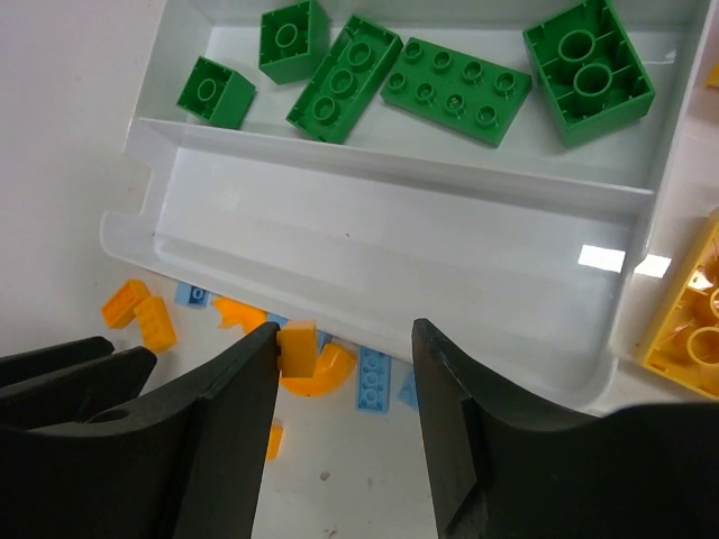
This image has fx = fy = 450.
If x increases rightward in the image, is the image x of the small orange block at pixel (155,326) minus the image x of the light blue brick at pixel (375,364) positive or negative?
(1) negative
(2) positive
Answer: (1)
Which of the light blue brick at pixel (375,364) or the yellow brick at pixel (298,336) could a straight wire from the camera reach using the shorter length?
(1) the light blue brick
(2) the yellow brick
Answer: (2)
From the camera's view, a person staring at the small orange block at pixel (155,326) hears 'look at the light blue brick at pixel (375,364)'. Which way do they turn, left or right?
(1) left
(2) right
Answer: (2)
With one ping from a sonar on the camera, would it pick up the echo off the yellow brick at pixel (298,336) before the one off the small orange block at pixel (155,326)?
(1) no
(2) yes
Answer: (2)
